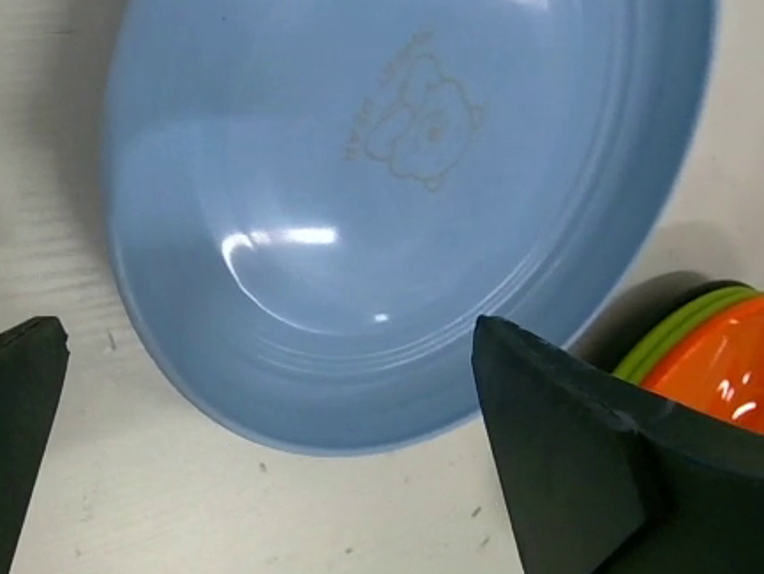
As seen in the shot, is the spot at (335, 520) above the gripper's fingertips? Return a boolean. False
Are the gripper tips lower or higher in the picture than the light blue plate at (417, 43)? Lower
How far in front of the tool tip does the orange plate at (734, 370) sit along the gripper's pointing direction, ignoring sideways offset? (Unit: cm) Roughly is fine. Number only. 8
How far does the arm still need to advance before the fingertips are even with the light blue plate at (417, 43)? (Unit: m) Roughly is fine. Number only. 0.09
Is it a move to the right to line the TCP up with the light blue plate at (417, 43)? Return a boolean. True
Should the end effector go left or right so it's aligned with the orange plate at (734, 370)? right
